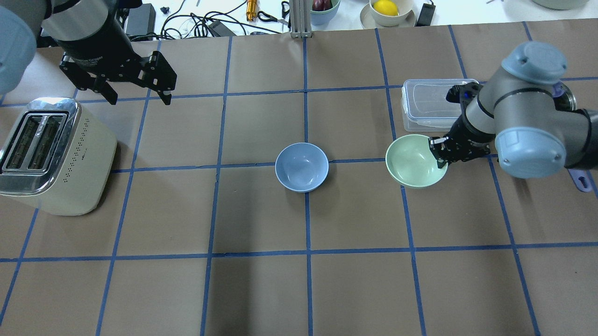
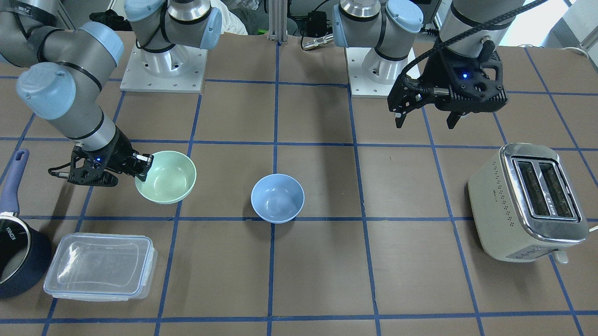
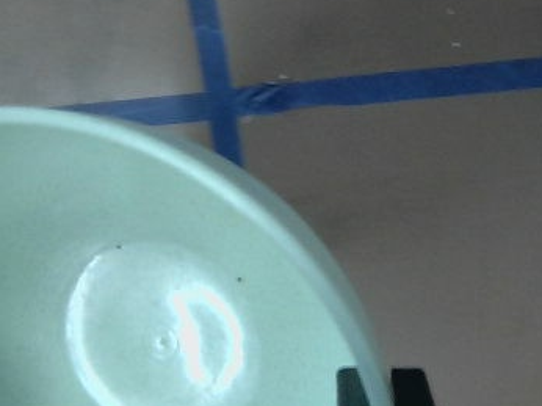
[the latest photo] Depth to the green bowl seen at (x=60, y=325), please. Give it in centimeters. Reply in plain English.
The green bowl seen at (x=60, y=325) has a depth from the camera of 21.9 centimeters.
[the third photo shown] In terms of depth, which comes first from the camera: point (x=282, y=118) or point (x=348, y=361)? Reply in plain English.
Depth-wise, of point (x=282, y=118) and point (x=348, y=361), the nearer is point (x=348, y=361).
